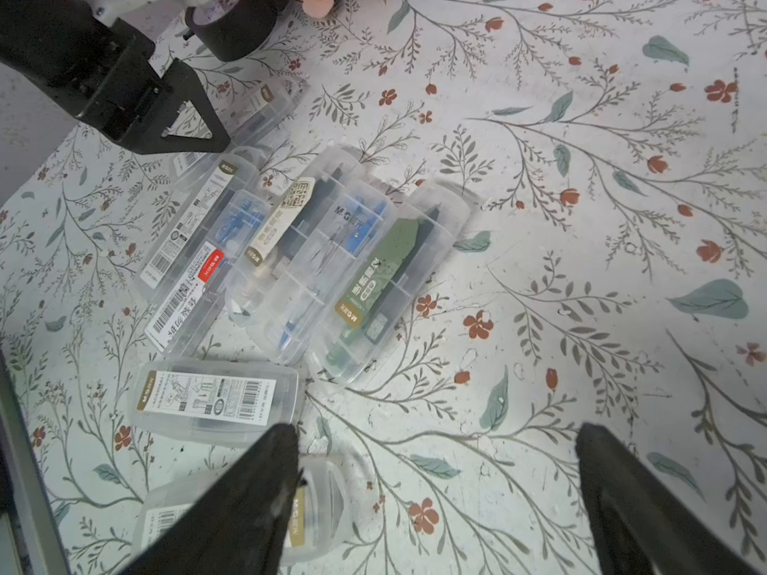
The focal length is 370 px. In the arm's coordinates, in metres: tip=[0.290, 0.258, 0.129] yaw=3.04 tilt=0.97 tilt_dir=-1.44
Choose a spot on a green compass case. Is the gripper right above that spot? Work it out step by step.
Green compass case: pixel (388, 270)
Spot straight below the gripper: (510, 442)
Offset right in the image ≈ -0.067 m
Offset up in the image ≈ 0.091 m
Image right, in the arm's axes = (cos(yaw), sin(yaw)) = (cos(3.04), sin(3.04)) = (-0.995, 0.101)
Image up, in the arm's axes = (-sin(yaw), cos(yaw)) = (-0.101, -0.995)
Move = offset right * image right + offset up * image up = -0.067 * (-0.995, 0.101) + 0.091 * (-0.101, -0.995) = (0.057, -0.097) m
Target = tip + move = (0.290, 0.258) + (0.057, -0.097) = (0.347, 0.161) m
Distance to move = sqrt(0.057^2 + (-0.097)^2) = 0.113 m
Lined up (within 0.02 m)? 0.113 >= 0.02, so no
